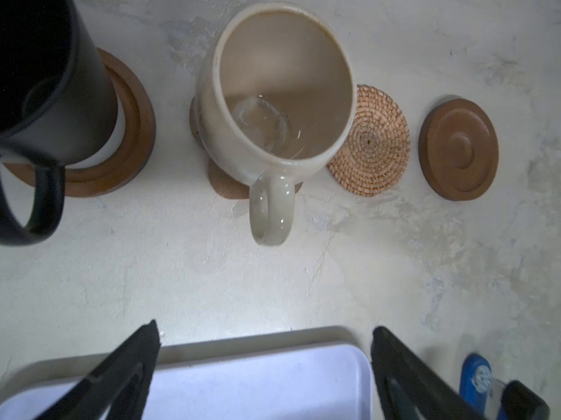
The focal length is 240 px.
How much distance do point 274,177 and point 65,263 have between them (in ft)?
0.57

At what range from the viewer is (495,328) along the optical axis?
31.9cm

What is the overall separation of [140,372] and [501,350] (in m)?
0.42

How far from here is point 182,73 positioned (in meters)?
0.20

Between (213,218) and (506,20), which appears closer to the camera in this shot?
(213,218)

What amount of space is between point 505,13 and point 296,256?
1.350ft

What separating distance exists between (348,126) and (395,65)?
19.1cm

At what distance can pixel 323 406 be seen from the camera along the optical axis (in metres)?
0.24

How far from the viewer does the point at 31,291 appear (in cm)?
16.8

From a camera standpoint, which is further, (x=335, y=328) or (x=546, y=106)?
(x=546, y=106)

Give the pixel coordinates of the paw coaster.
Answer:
(227, 183)

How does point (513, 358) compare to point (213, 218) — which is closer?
point (213, 218)

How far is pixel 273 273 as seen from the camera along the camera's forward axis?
0.745 feet

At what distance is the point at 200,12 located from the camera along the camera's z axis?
0.21m

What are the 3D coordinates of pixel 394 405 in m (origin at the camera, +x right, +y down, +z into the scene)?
(0.038, 0.061, 0.084)

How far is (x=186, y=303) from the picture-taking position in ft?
0.66

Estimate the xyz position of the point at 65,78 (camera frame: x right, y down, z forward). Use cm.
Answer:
(-8.4, -4.8, 8.7)

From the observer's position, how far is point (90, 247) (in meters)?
0.18
